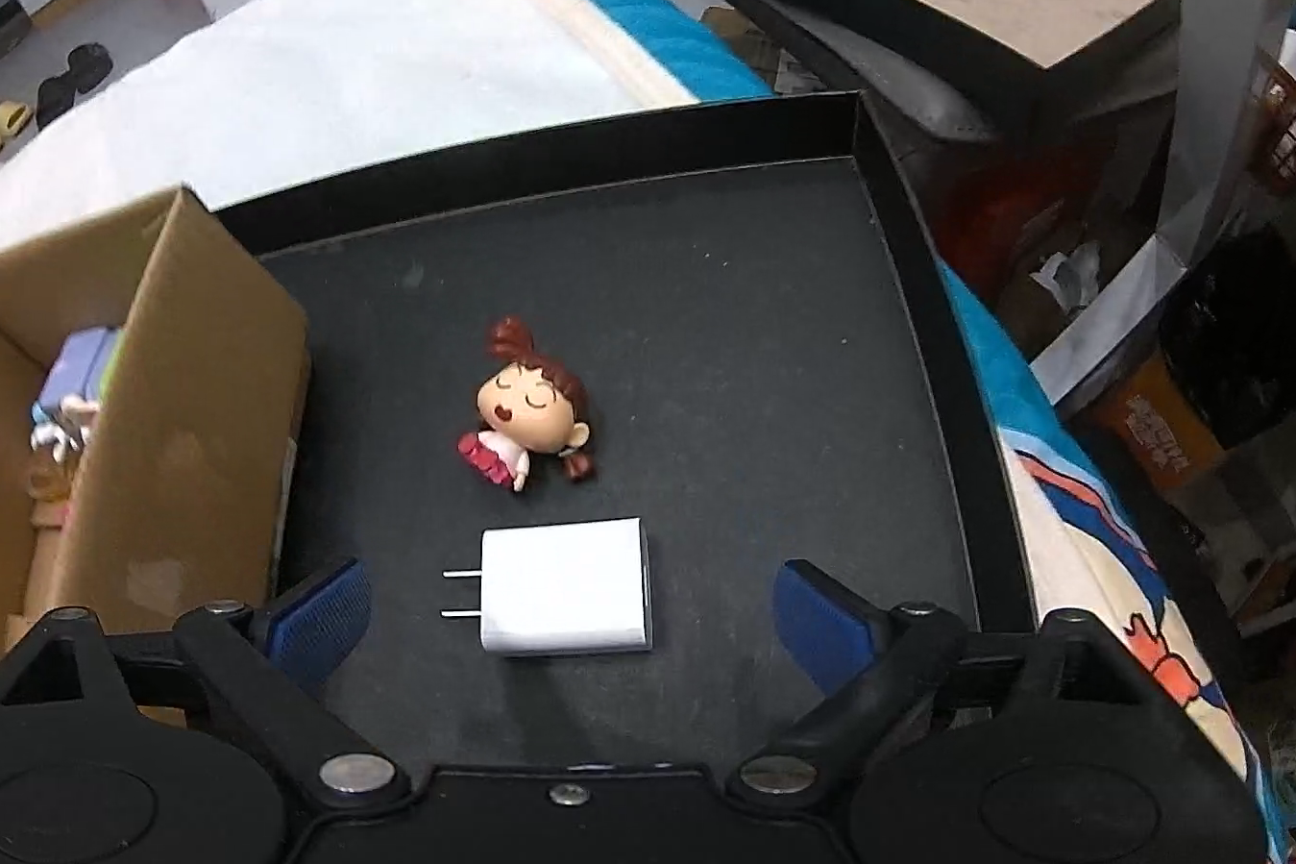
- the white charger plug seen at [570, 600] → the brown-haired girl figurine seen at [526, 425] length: 5.3 centimetres.
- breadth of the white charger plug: 4.8 centimetres.
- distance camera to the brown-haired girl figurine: 21.1 centimetres.
